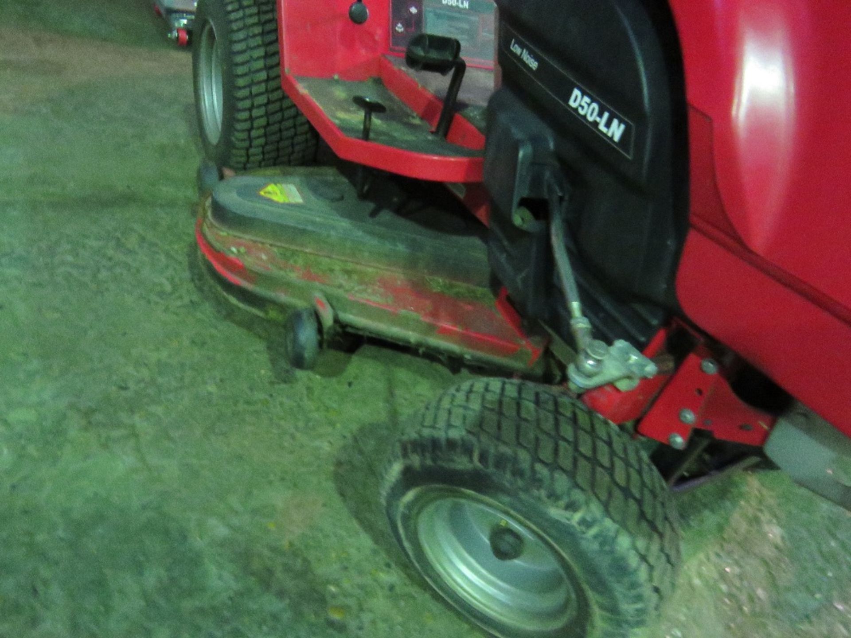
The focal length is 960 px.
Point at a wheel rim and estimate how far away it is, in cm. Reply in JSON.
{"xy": [210, 84], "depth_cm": 189.7}
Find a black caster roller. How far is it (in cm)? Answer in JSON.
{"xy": [303, 339], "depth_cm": 135.2}
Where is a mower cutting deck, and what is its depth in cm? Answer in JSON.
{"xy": [366, 262], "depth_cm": 141.5}
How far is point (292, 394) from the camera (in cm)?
145.3
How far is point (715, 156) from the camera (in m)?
0.885
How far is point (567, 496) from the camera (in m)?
0.993
